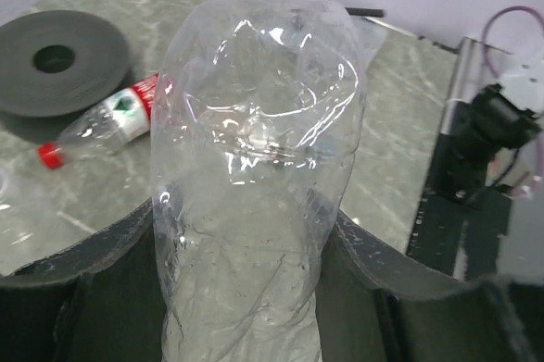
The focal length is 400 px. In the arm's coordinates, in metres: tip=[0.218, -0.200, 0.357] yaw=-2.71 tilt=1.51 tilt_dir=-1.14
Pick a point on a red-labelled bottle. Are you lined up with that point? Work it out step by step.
Red-labelled bottle: pixel (116, 120)
Going straight down, the gripper lands at: (247, 197)
Error right in the picture ≈ -0.159 m
Error up in the picture ≈ 0.256 m
Picture right, in the arm's axes = (cos(yaw), sin(yaw)) = (cos(-2.71), sin(-2.71)) = (-0.908, -0.418)
Picture up, in the arm's axes = (-sin(yaw), cos(yaw)) = (0.418, -0.908)
Move = error right × picture right + error up × picture up = -0.159 × (-0.908, -0.418) + 0.256 × (0.418, -0.908) = (0.251, -0.166) m
Goal = tip + move = (0.218, -0.200) + (0.251, -0.166) = (0.469, -0.366) m
Distance to move = √(0.251² + (-0.166)²) = 0.301 m
Lined up (within 0.02 m)? 0.301 ≥ 0.02, so no
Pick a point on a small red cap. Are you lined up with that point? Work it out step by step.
Small red cap: pixel (47, 152)
Going straight down, the gripper lands at: (247, 197)
Error right in the picture ≈ -0.238 m
Error up in the picture ≈ 0.214 m
Picture right, in the arm's axes = (cos(yaw), sin(yaw)) = (cos(-2.71), sin(-2.71)) = (-0.908, -0.418)
Picture up, in the arm's axes = (-sin(yaw), cos(yaw)) = (0.418, -0.908)
Move = error right × picture right + error up × picture up = -0.238 × (-0.908, -0.418) + 0.214 × (0.418, -0.908) = (0.306, -0.095) m
Goal = tip + move = (0.218, -0.200) + (0.306, -0.095) = (0.524, -0.295) m
Distance to move = √(0.306² + (-0.095)²) = 0.320 m
Lined up (within 0.02 m)? 0.320 ≥ 0.02, so no
